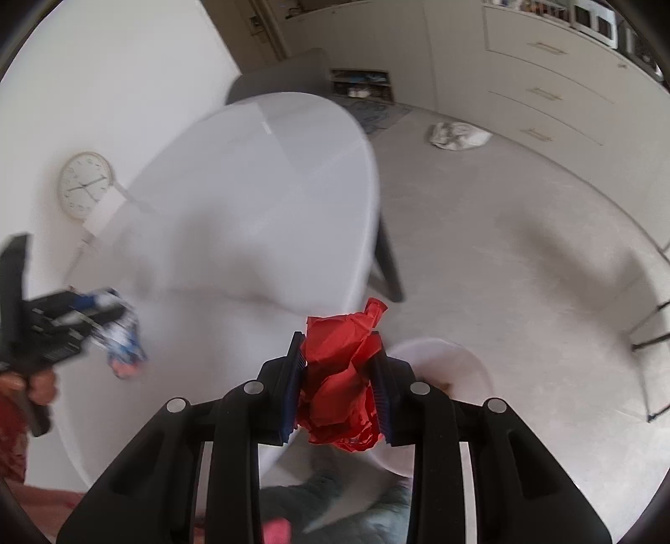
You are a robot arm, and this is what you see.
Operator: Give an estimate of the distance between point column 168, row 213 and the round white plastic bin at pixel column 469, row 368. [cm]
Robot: Just about 69.7 centimeters.
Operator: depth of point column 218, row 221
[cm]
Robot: 38.3 centimeters, roughly.
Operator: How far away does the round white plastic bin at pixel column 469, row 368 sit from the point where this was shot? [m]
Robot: I'd say 0.419 meters.
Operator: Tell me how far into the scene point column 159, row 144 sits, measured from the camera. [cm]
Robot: It's 71.9 centimeters away.
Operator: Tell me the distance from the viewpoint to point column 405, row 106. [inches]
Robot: 67.6 inches or so.
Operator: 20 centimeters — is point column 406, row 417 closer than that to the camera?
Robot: yes
